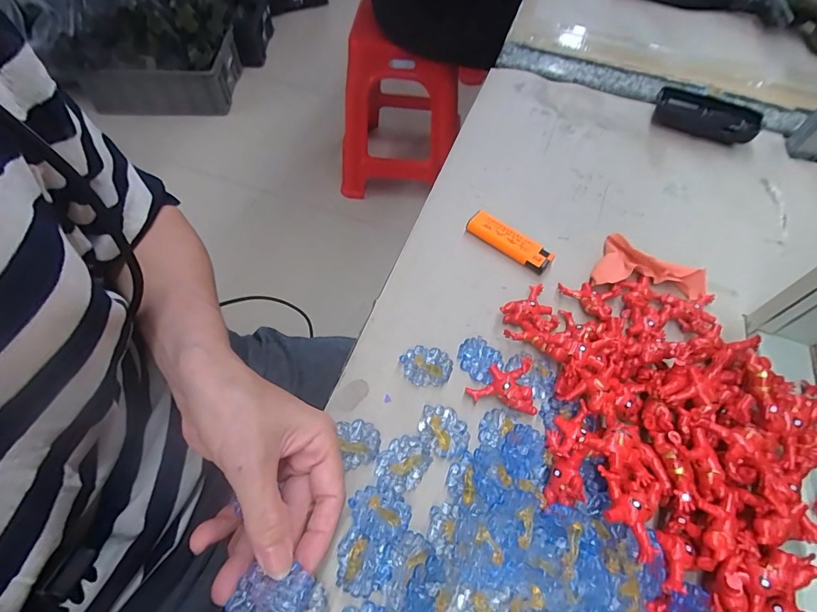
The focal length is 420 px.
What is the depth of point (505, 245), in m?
0.367
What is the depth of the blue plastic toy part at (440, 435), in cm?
28.5
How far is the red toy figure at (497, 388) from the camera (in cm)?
29.6
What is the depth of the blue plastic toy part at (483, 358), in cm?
31.7
